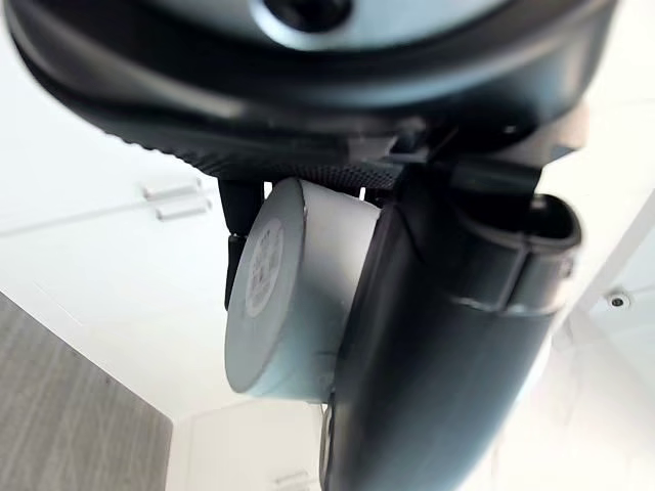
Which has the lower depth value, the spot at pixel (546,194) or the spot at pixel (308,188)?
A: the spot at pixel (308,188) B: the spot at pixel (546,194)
B: the spot at pixel (546,194)

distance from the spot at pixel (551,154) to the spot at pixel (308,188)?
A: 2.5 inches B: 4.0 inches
A: 2.5 inches

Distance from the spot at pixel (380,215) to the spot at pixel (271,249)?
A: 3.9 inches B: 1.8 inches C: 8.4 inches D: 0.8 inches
B: 1.8 inches

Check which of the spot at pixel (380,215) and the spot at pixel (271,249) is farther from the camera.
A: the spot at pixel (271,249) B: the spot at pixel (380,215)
A: the spot at pixel (271,249)

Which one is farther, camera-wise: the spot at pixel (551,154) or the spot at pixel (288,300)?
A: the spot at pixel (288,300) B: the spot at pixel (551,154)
A: the spot at pixel (288,300)

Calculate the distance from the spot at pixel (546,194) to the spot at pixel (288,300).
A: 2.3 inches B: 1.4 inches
A: 2.3 inches

